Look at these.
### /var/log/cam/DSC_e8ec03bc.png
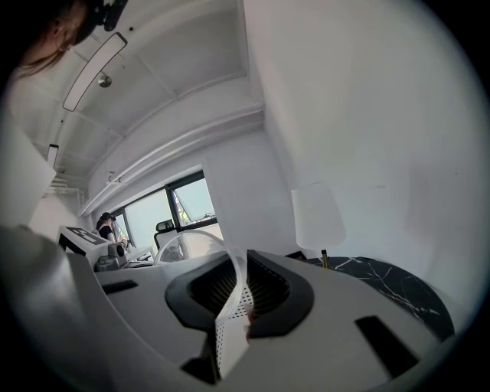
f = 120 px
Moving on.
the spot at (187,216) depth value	2.00 m
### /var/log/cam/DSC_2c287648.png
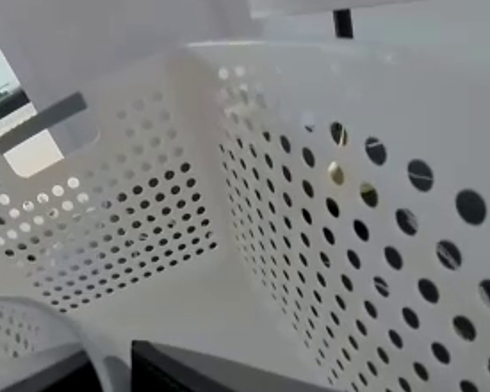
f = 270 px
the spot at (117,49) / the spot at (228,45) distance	1.34 m
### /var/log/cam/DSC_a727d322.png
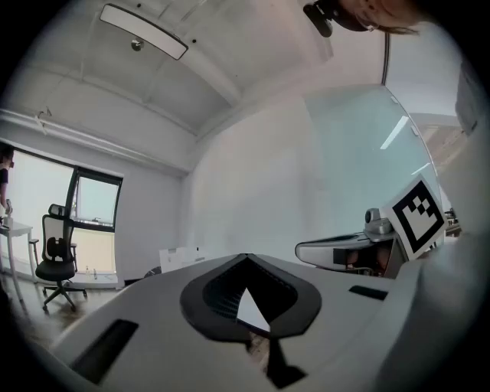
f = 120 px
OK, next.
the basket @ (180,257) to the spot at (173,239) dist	1.35 m
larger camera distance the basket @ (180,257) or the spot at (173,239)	The spot at (173,239)
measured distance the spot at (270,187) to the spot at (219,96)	2.06 m
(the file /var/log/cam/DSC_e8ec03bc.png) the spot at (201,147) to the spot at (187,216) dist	1.24 m
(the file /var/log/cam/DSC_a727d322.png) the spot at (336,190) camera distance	0.70 m
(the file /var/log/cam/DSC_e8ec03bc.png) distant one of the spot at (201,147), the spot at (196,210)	The spot at (196,210)
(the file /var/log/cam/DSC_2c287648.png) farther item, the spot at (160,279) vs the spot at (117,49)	The spot at (117,49)
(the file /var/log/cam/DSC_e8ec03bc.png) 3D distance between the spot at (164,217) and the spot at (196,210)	0.77 m
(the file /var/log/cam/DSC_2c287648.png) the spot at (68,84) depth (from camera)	1.12 m
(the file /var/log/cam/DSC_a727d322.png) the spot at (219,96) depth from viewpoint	1.74 m
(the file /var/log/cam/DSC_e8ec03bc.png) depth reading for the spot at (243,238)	1.60 m
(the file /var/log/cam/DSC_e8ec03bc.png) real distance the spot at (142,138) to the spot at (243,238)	2.51 m
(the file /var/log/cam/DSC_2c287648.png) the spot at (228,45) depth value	0.13 m
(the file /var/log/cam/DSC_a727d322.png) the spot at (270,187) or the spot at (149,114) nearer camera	The spot at (270,187)
